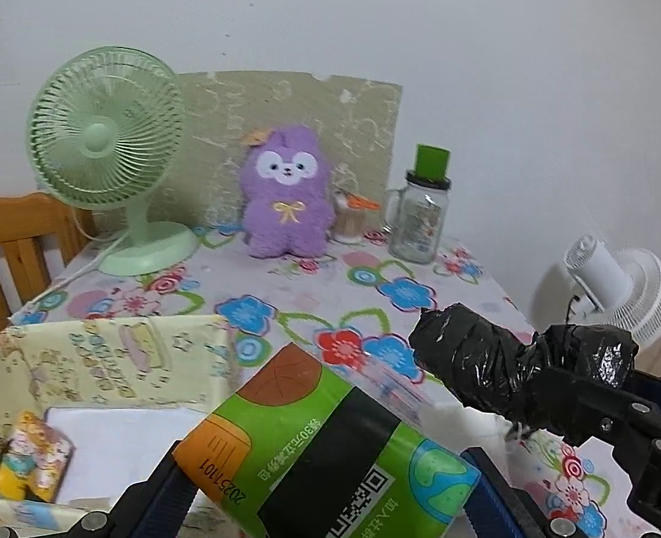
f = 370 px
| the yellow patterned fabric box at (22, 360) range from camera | 217 mm |
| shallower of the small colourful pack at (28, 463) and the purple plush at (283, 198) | the small colourful pack |
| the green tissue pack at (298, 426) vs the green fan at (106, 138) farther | the green fan |
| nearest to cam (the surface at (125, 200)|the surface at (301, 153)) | the surface at (125, 200) |
